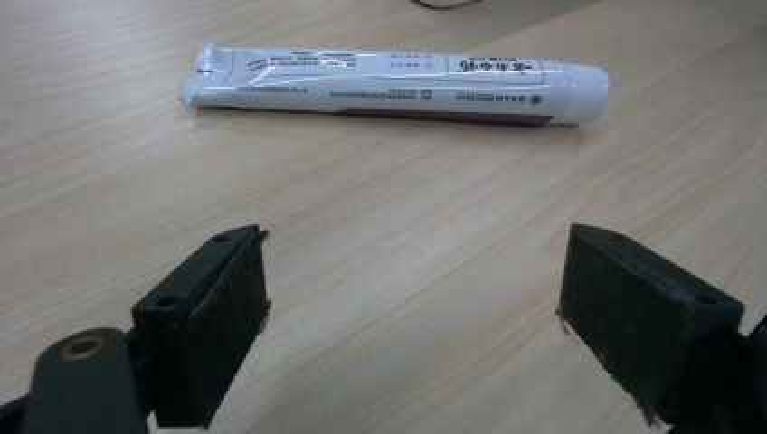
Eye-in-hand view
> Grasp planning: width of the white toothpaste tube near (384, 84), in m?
about 0.030 meters
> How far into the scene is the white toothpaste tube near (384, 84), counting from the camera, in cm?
about 18.0 centimeters
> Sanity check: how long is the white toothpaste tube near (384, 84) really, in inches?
about 7.9 inches
